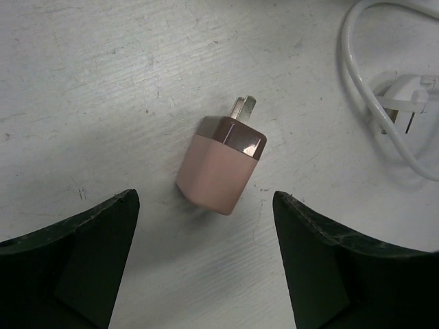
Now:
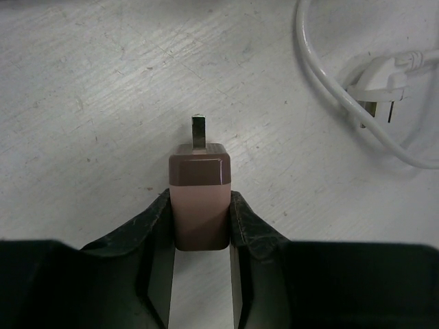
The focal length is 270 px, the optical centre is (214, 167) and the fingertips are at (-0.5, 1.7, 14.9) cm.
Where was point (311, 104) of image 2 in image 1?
[341, 105]
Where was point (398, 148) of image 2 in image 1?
[411, 156]
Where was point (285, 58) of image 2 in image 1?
[327, 60]
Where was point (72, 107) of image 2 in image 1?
[144, 60]
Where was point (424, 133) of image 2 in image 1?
[431, 152]
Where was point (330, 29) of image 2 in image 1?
[367, 44]
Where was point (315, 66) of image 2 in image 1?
[354, 69]
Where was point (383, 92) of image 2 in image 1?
[407, 103]
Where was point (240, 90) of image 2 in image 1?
[286, 79]
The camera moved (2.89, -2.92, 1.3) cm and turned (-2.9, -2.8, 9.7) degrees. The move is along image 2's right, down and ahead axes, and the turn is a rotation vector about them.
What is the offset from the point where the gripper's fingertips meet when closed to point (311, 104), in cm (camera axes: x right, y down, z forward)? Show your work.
In image 1: (341, 105)
Lens distortion: small
Without the rotation = (341, 105) rotated by (2.9, 2.8, -9.7) degrees = (345, 66)
Disparity in y = 66 - 104 = -38 px
Pixels from centre = 66 - 167 = -101 px
Depth = (focal length * move down - pixels from centre * move ahead) / disparity = (270 * (-2.92) - (-101) * 1.3) / (-38) = (-788.4 - (-131.3)) / (-38) = -657.1 / (-38) = 17.3 cm
Right of the camera = (x - centre x) * depth / focal length = (311 - 214) * 17.3 / 270 = 6.2 cm
Down from the camera = (y - centre y) * depth / focal length = (104 - 167) * 17.3 / 270 = -4.0 cm
Offset = (right, down, depth) - fingertips = (6.2, -4.0, 17.3) - (-0.5, 1.7, 14.9) = (6.7, -5.7, 2.4) cm
Is that point where the fingertips would close? no
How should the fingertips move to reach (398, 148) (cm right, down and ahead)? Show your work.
In image 1: (411, 156)
Lens distortion: small
Without the rotation = (411, 156) rotated by (2.9, 2.8, -9.7) degrees = (427, 106)
Disparity in y = 106 - 148 = -42 px
Pixels from centre = 106 - 167 = -61 px
Depth = (focal length * move down - pixels from centre * move ahead) / disparity = (270 * (-2.92) - (-61) * 1.3) / (-42) = (-788.4 - (-79.3)) / (-42) = -709.1 / (-42) = 16.9 cm
Right of the camera: about 11.7 cm
Down from the camera: about -1.2 cm
Offset = (right, down, depth) - fingertips = (11.7, -1.2, 16.9) - (-0.5, 1.7, 14.9) = (12.2, -2.9, 2.0) cm
Is that point where the fingertips would close? no
